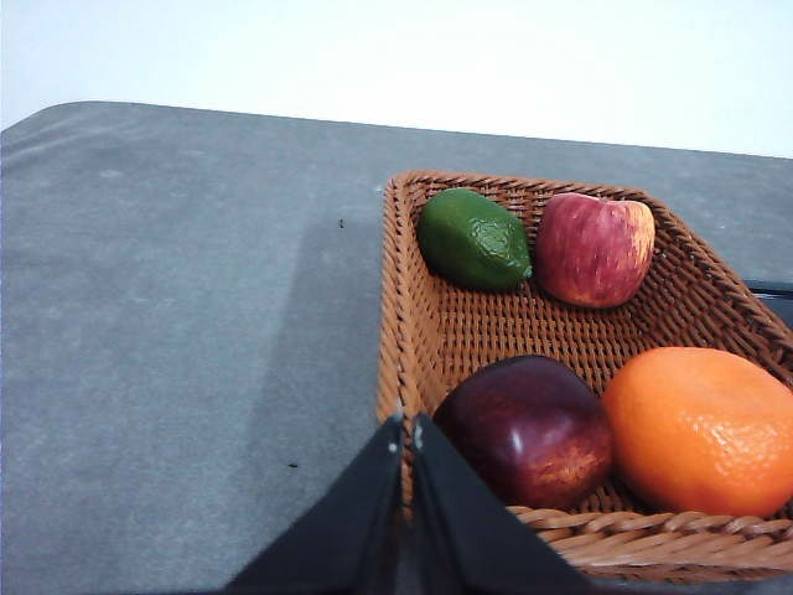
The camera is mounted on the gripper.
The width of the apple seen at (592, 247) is 68 mm.
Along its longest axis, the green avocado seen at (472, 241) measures 80 mm.
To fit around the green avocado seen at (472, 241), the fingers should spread 56 mm.
